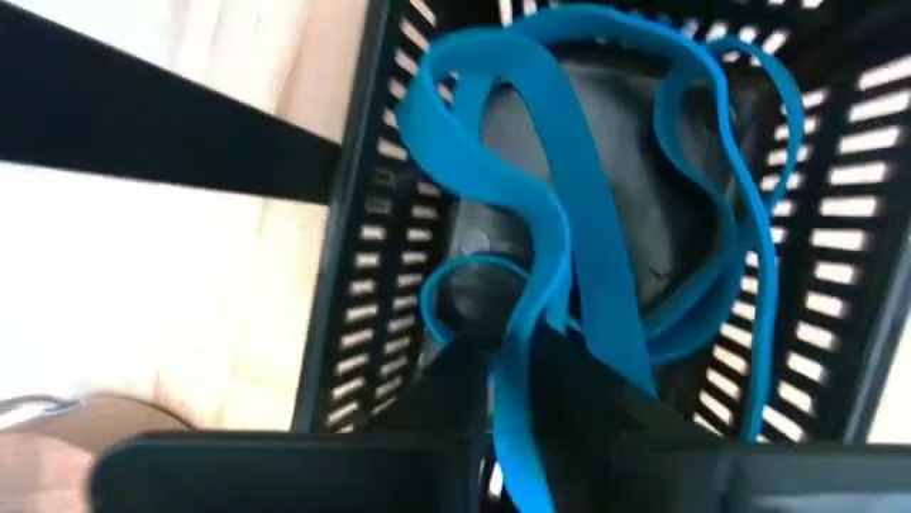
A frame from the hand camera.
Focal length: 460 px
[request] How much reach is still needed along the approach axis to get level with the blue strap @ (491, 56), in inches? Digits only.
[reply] 1.4
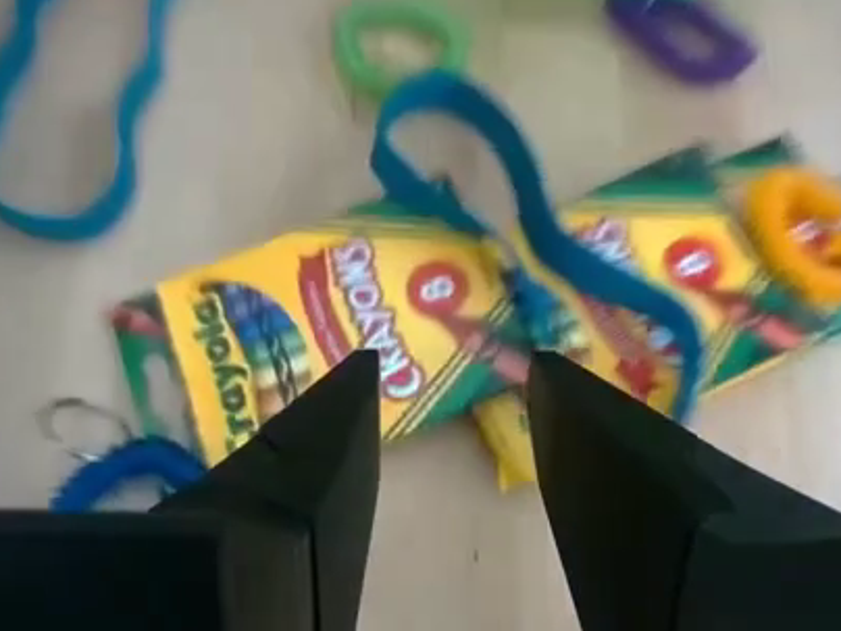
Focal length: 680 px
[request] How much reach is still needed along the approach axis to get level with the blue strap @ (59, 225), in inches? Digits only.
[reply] 4.4
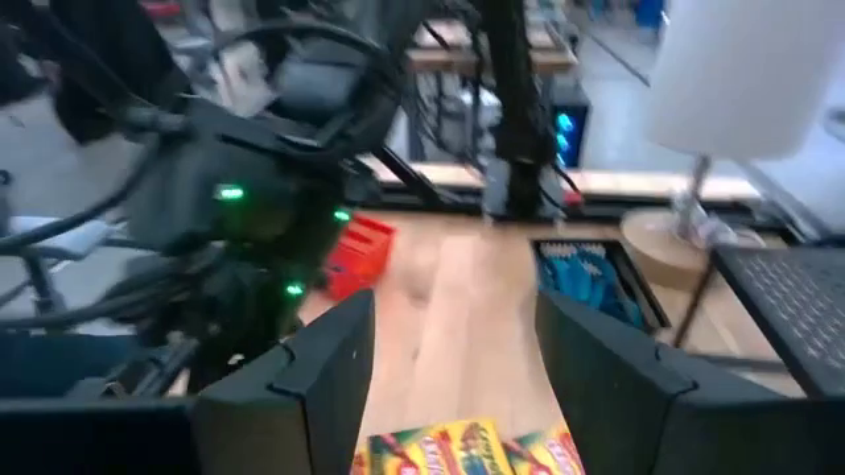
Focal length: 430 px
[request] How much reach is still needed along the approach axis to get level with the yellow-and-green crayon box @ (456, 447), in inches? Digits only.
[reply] 6.4
